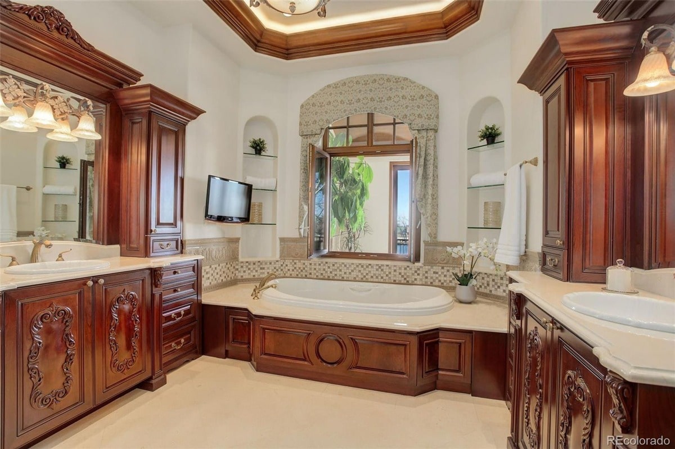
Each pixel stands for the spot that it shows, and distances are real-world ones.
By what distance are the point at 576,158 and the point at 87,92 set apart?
11.1 feet

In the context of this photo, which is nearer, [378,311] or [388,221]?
[378,311]

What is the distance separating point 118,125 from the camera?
265cm

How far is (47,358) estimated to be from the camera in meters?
1.73

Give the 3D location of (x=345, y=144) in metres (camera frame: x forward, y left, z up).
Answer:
(3.95, -0.10, 1.01)

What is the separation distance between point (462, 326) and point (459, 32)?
108 inches

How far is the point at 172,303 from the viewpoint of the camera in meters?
2.62

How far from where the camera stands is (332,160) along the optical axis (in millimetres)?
4121

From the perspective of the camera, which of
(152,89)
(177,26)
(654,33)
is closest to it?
(654,33)

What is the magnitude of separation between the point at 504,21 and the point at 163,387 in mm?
4246

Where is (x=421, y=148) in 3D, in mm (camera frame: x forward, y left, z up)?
(3482, -931, 841)

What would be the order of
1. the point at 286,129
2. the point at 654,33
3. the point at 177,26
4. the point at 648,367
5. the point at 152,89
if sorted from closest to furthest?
the point at 648,367 < the point at 654,33 < the point at 152,89 < the point at 177,26 < the point at 286,129

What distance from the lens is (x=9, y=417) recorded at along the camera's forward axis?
1574 mm

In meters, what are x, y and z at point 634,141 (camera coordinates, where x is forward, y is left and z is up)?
(1.64, -1.55, 0.43)

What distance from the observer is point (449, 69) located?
3.48 meters

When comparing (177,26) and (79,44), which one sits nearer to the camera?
(79,44)

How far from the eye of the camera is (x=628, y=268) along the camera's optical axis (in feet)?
4.71

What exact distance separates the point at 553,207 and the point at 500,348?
1.09 metres

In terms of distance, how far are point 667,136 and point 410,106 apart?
2.39 metres

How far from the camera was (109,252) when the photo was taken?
2.57m

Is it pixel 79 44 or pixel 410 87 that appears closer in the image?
pixel 79 44

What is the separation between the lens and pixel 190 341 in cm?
286

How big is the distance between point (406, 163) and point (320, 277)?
1825 millimetres
